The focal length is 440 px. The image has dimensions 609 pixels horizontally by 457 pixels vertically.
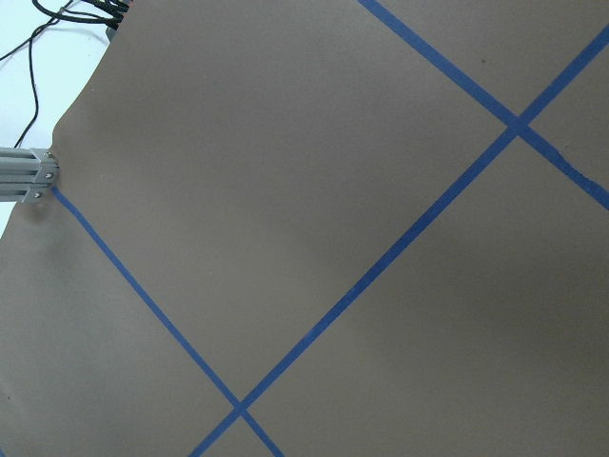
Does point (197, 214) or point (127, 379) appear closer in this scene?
point (197, 214)

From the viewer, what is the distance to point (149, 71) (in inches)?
19.35

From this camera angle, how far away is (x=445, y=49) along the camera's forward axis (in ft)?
1.217

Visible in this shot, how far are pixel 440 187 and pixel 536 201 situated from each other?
0.076 metres

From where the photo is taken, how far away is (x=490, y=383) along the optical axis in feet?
1.245

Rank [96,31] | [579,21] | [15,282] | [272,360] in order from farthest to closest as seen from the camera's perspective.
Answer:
[96,31]
[15,282]
[272,360]
[579,21]

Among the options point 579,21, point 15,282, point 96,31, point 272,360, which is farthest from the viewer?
point 96,31

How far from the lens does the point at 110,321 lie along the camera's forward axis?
54.7 centimetres

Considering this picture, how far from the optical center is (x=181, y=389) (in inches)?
20.21

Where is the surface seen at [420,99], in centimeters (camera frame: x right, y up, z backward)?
(10.1, 11.1, -38.3)

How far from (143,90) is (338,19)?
236mm

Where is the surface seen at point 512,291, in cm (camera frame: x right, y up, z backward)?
(17.4, -5.4, -36.7)

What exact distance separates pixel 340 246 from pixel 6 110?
66.8 centimetres

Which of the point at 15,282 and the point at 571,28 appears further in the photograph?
the point at 15,282

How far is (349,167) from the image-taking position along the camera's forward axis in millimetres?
412

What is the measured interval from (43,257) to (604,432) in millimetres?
647

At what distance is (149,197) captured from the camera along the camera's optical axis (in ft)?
1.662

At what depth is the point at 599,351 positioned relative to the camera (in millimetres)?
346

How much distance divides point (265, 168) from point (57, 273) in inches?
13.29

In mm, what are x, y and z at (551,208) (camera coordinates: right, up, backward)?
(197, 14, -351)

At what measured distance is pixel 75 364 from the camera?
579mm

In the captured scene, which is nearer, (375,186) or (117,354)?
(375,186)

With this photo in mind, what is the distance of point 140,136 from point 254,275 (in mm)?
210
